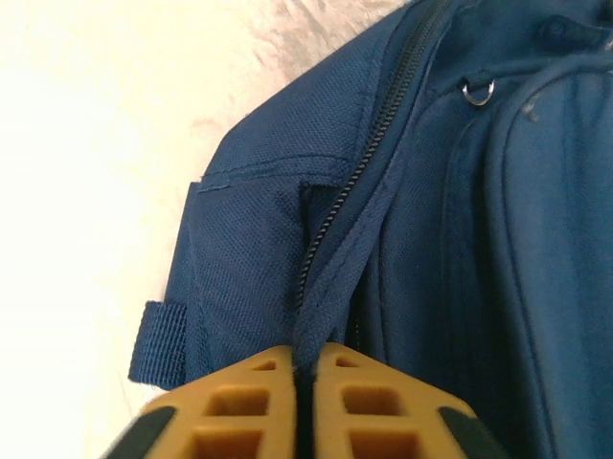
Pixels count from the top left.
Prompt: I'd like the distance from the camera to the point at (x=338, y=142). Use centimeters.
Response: 9.8

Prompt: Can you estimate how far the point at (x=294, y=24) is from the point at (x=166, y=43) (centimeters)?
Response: 5.6

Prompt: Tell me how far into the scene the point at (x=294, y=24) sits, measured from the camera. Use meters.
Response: 0.167

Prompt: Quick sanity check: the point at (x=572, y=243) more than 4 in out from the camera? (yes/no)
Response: Yes.

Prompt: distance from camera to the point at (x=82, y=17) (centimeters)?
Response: 14.1

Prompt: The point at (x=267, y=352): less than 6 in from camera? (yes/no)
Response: Yes.

